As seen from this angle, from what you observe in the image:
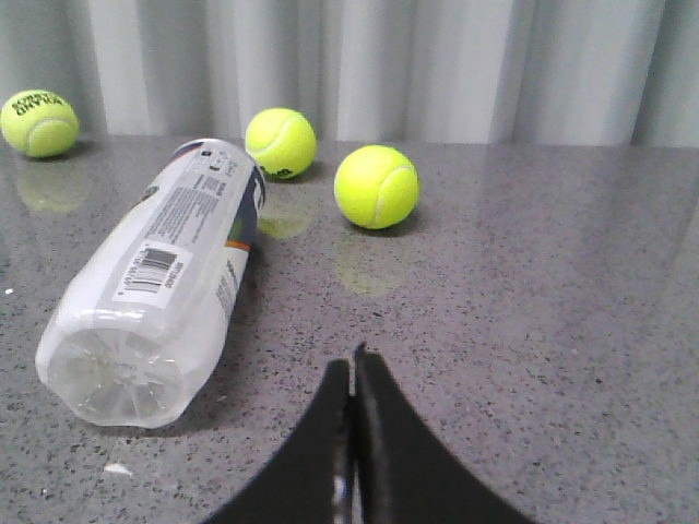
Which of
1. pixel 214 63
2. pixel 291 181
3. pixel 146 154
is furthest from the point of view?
pixel 214 63

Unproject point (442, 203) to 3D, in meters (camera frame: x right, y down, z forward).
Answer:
(0.088, -0.042, 0.489)

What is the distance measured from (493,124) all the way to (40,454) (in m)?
0.568

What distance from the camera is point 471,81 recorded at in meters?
0.626

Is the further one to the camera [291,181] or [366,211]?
[291,181]

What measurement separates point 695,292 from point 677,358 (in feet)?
0.291

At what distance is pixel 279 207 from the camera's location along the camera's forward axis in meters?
0.468

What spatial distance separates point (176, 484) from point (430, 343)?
15.1 cm

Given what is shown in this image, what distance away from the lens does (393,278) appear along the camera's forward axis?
36.9cm

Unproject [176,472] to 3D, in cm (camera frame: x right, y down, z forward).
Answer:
(-7.1, 9.3, 22.7)

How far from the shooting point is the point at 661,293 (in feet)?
1.200

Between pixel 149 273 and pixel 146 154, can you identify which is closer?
pixel 149 273

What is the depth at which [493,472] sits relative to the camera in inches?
9.10

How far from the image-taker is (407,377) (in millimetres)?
281

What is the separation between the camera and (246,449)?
239 mm

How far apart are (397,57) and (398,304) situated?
1.239ft

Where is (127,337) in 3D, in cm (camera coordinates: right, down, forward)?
(-8.8, 3.6, 21.7)

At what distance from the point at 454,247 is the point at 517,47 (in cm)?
32.1

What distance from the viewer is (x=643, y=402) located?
27.2cm

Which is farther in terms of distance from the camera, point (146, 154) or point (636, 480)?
point (146, 154)

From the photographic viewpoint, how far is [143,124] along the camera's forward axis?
636 millimetres

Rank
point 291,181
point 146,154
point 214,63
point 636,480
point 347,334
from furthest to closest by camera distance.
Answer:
point 214,63 → point 146,154 → point 291,181 → point 347,334 → point 636,480

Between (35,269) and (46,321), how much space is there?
68 millimetres
